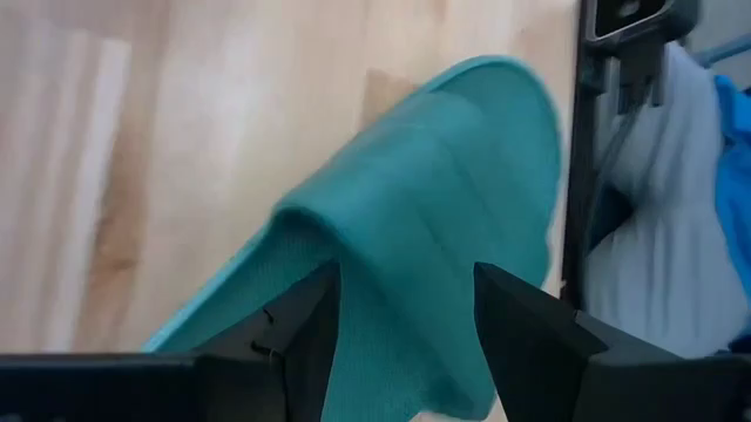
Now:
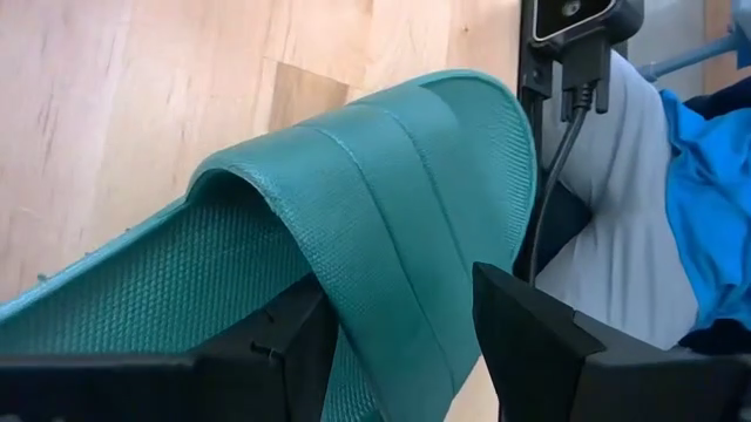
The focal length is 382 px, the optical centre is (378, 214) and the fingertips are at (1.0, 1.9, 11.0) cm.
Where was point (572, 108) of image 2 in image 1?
[628, 102]
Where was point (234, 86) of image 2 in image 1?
[334, 92]
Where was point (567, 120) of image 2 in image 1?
[623, 114]
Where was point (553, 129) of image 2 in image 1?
[608, 123]
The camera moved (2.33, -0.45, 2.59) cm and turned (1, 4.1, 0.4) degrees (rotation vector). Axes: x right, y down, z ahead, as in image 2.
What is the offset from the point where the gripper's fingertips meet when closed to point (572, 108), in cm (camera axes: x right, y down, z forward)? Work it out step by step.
Same point in image 1: (628, 102)
Lens distortion: small, but the shift is too small to rely on once the turn is undone
Depth ~ 19.3 cm
Right of the camera = (x - centre x) * depth / focal length = (572 - 378) * 19.3 / 382 = 9.8 cm
Down from the camera = (y - centre y) * depth / focal length = (108 - 214) * 19.3 / 382 = -5.4 cm
Offset = (right, down, depth) - fingertips = (9.8, -5.4, 19.3) - (1.0, 1.9, 11.0) = (8.8, -7.3, 8.3) cm
Between the fingers? no
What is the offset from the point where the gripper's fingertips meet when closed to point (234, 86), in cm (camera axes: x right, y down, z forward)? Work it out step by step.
Same point in image 1: (334, 92)
Lens distortion: small
With the camera's turn undone = (334, 92) rotated by (-1, -4.1, -0.4) degrees = (306, 98)
Parallax in x = 306 - 234 = 72 px
Pixels from centre = 306 - 378 = -72 px
Depth = (focal length * move right - pixels from centre * move ahead) / parallax = (382 * 2.33 - (-72) * 2.59) / 72 = (890.06 - (-186.48)) / 72 = 1076.54 / 72 = 15.0 cm
Right of the camera = (x - centre x) * depth / focal length = (234 - 378) * 15.0 / 382 = -5.7 cm
Down from the camera = (y - centre y) * depth / focal length = (86 - 214) * 15.0 / 382 = -5.0 cm
Offset = (right, down, depth) - fingertips = (-5.7, -5.0, 15.0) - (1.0, 1.9, 11.0) = (-6.7, -6.9, 4.0) cm
Between the fingers? no
